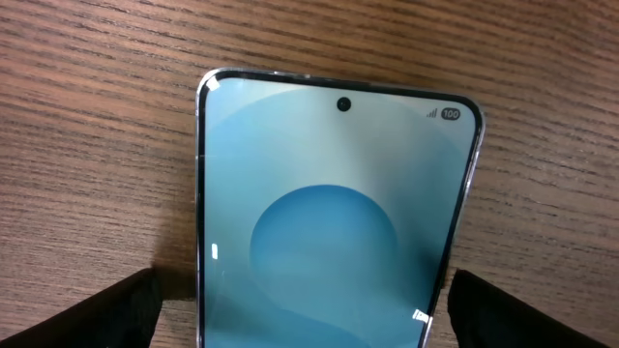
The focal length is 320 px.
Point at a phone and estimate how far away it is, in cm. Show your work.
Location: (336, 159)
Edges: (196, 208), (460, 208)
Apparent size = 460 - 196 = 264 px
Actual size ~ 7.8 cm
Depth = focal length * actual size / apparent size = 320 * 7.8 / 264 = 9.5 cm
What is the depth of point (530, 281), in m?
0.103
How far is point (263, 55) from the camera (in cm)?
8.1
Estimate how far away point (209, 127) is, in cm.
8.4
